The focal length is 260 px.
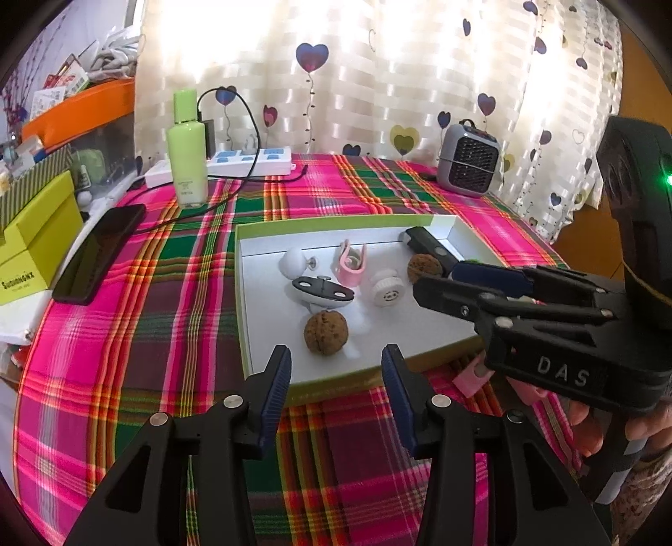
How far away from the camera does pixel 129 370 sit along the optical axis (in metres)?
0.135

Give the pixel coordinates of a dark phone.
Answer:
(99,254)

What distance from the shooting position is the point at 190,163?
0.248m

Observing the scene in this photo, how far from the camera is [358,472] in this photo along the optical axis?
118 millimetres

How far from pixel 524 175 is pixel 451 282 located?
77.5 centimetres

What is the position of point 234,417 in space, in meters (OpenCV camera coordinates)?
(-0.031, 0.041, 0.068)

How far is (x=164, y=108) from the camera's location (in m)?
0.347

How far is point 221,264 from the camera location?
0.721 feet

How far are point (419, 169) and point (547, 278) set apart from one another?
44.8 cm

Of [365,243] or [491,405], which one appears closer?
[491,405]

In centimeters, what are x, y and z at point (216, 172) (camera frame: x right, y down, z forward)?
(-18.6, -17.7, 34.6)

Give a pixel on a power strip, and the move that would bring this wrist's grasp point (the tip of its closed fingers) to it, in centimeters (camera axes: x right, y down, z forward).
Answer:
(252, 162), offset (-12.7, -22.4, 22.0)

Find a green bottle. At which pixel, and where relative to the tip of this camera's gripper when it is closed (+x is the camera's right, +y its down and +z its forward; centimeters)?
[187, 156], offset (-17.3, -18.7, 10.8)

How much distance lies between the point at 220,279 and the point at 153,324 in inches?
2.78

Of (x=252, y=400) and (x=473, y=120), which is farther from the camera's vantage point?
(x=473, y=120)

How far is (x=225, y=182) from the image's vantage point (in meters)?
0.345

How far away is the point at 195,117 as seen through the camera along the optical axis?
0.223m

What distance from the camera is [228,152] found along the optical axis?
1.250 ft

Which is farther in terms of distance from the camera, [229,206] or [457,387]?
[229,206]

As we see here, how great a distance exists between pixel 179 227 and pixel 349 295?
0.705ft
